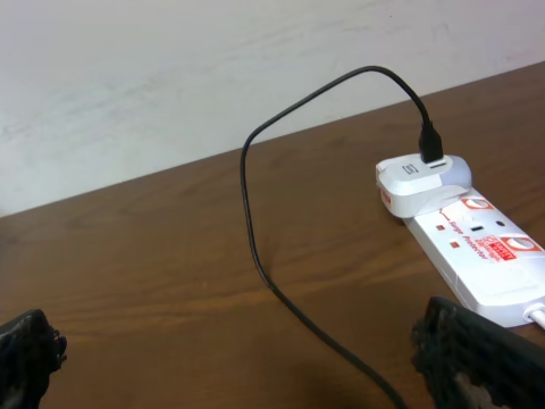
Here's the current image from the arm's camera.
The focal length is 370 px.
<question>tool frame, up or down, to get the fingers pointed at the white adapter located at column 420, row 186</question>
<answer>Go down.</answer>
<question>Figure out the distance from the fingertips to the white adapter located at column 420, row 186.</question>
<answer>Distance is 0.265 m.</answer>
